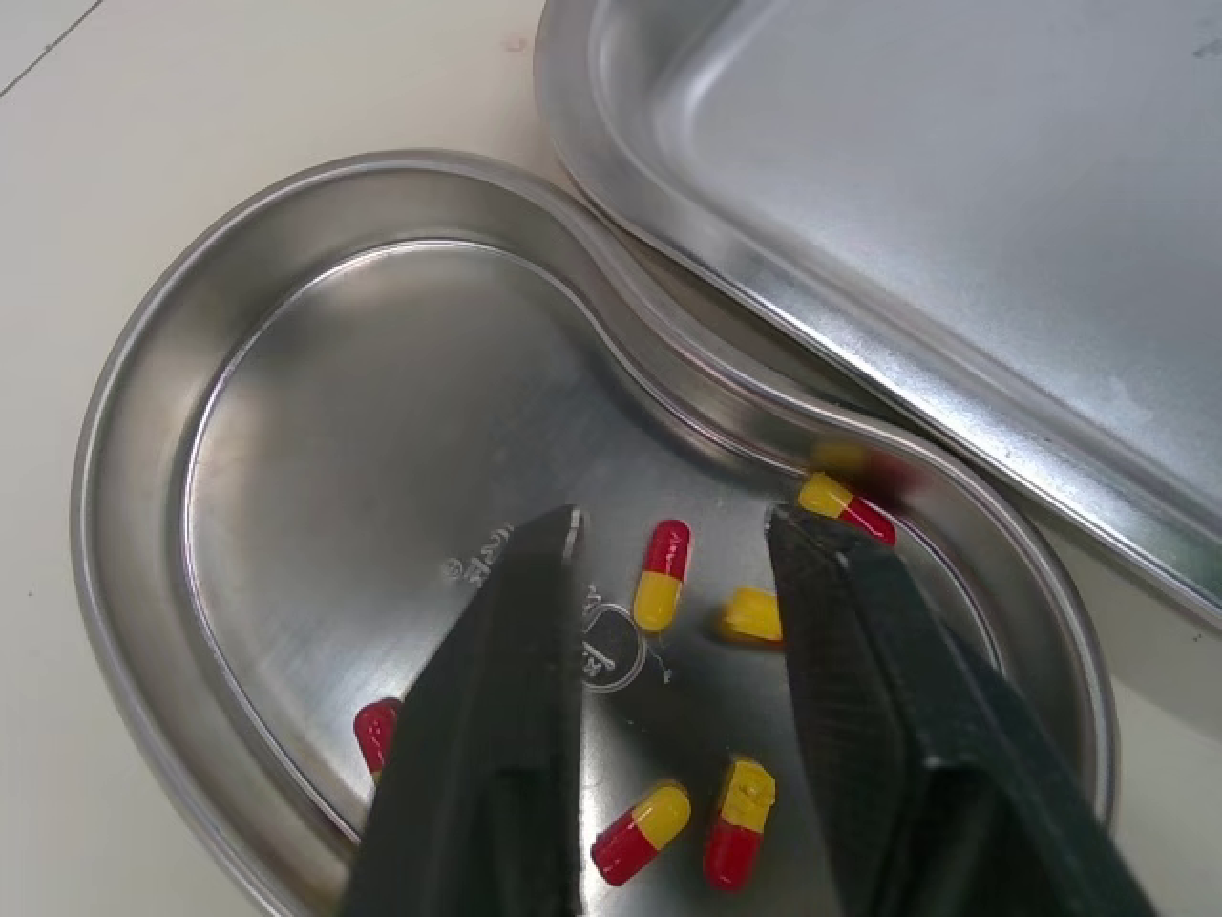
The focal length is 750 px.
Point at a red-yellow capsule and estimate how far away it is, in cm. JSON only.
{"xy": [825, 495], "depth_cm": 13.1}
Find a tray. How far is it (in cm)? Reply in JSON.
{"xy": [409, 354], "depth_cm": 15.4}
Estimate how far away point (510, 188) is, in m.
0.139
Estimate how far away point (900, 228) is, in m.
0.156
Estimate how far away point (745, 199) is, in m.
0.163
